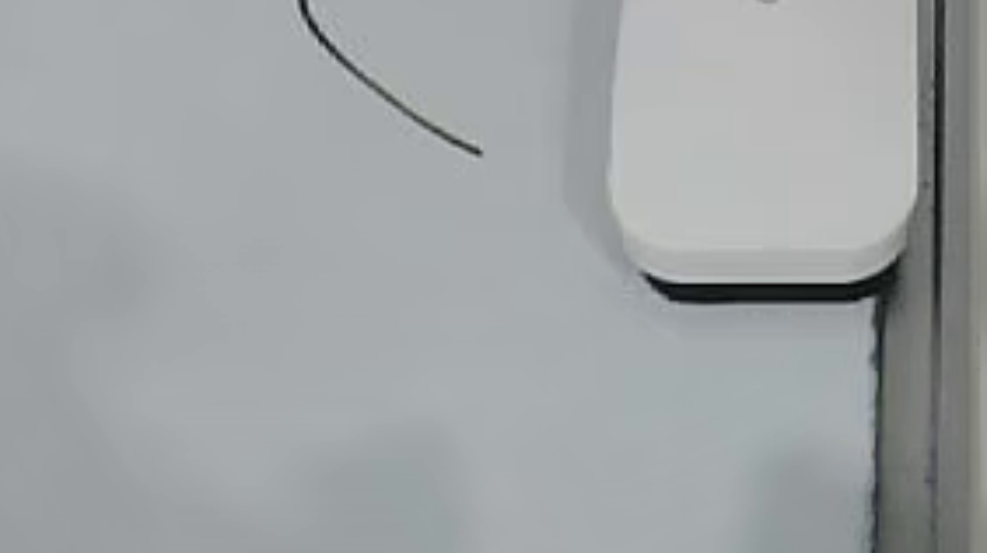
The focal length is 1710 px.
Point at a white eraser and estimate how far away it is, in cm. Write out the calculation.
Location: (768, 47)
Opposite edges: (621, 43), (915, 43)
Size in the image = 915 − 621 = 294 px
Physical size ≈ 5.9 cm
Depth = focal length × physical size / size in the image = 1710 × 5.9 / 294 = 34.3 cm
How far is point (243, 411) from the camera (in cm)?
34.7
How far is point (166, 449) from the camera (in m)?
0.344
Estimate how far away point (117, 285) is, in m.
0.365
